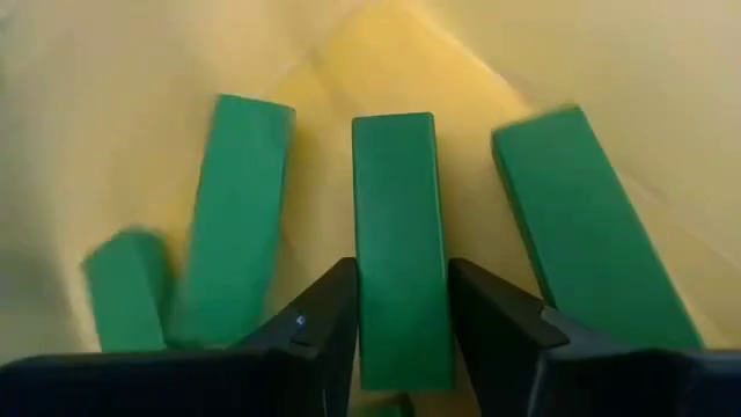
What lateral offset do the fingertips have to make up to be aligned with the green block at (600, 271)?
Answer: 3.8 centimetres right.
